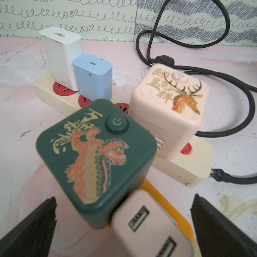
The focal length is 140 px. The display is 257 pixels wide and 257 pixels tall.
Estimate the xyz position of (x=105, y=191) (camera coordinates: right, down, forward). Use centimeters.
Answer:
(-1.1, 2.8, 6.8)

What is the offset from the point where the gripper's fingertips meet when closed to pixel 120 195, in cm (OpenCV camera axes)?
(-0.2, -1.7, -2.3)

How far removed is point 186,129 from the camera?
0.342ft

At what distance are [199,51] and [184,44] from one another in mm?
42

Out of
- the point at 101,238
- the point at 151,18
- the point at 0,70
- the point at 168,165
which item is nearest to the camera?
the point at 101,238

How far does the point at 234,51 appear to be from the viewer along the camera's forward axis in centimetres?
37.0

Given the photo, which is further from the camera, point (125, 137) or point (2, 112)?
point (2, 112)

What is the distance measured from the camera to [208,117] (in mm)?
232

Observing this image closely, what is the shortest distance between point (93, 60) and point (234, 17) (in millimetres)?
425

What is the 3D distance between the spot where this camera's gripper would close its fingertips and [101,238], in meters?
0.059

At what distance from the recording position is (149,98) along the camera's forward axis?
10.7 centimetres

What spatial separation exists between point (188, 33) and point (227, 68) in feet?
0.479

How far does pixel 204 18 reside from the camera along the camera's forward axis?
367mm

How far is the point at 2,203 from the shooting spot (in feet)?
0.457

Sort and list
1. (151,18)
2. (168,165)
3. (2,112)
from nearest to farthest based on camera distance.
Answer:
(168,165) → (2,112) → (151,18)

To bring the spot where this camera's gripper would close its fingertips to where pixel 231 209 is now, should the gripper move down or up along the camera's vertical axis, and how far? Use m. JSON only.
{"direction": "down", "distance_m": 0.032}

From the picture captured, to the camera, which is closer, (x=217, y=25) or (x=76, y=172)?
(x=76, y=172)

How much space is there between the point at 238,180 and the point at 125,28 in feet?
1.238

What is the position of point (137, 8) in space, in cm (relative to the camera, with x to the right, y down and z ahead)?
(2.1, -26.4, 33.3)

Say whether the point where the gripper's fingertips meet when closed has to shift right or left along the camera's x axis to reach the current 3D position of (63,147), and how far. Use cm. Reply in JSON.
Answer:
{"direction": "left", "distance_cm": 3.4}

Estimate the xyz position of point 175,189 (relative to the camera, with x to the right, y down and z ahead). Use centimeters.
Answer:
(5.2, 6.3, 16.2)

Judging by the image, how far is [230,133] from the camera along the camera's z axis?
0.200 m

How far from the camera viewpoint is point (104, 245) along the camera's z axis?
0.128 metres

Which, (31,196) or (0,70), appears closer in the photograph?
(31,196)

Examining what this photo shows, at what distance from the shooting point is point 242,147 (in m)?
0.204

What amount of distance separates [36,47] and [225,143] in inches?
15.39

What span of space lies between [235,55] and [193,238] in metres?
0.410
